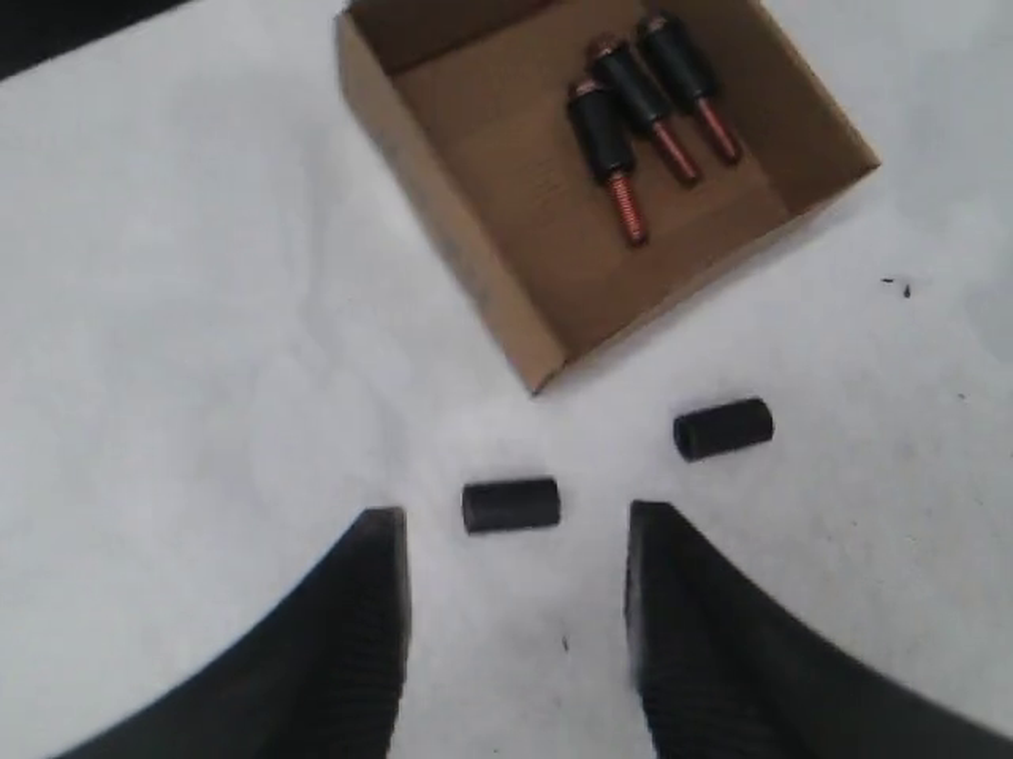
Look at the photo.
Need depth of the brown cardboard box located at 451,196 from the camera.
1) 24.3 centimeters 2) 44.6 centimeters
1
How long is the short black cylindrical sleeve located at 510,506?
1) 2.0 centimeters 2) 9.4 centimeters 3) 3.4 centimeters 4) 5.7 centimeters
3
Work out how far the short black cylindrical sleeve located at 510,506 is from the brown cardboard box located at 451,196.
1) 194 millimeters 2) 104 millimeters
2
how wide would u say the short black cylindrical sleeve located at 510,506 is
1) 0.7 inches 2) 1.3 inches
1
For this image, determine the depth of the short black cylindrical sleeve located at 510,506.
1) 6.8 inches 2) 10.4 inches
2
